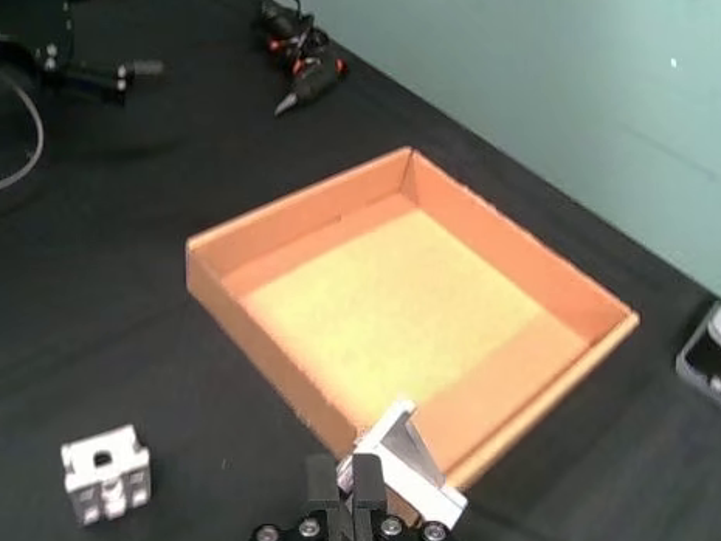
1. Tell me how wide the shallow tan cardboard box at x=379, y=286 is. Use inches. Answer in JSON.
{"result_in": 8.0}
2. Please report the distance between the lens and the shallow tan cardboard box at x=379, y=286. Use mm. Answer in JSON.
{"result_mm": 415}
